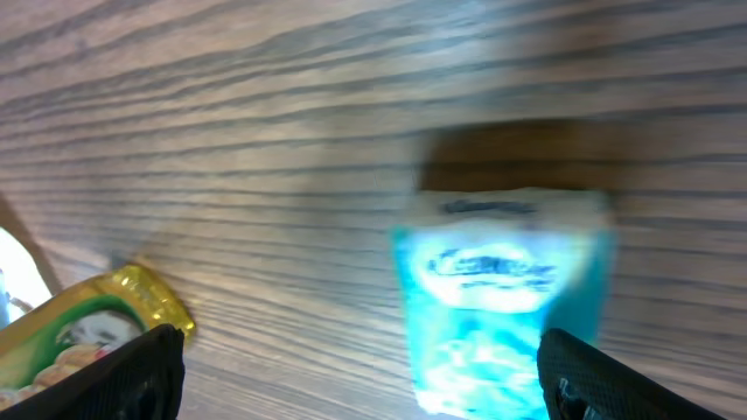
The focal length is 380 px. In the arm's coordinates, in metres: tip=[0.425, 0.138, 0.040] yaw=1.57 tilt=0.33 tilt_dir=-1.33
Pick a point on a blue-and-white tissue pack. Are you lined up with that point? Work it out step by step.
Blue-and-white tissue pack: pixel (504, 251)
Going straight down, the gripper lands at: (411, 247)
Gap right in the image ≈ 0.028 m
Gap up in the image ≈ 0.024 m
Image right, in the arm's axes = (cos(yaw), sin(yaw)) = (cos(1.57), sin(1.57)) = (0.001, 1.000)
Image up, in the arm's axes = (-sin(yaw), cos(yaw)) = (-1.000, 0.001)
Move = gap right * image right + gap up * image up = 0.028 * (0.001, 1.000) + 0.024 * (-1.000, 0.001) = (-0.024, 0.028) m
New position = tip + move = (0.425, 0.138) + (-0.024, 0.028) = (0.401, 0.166) m
Length of the move = sqrt((-0.024)^2 + 0.028^2) = 0.037 m
Lined up (within 0.02 m)? 0.037 >= 0.02, so no
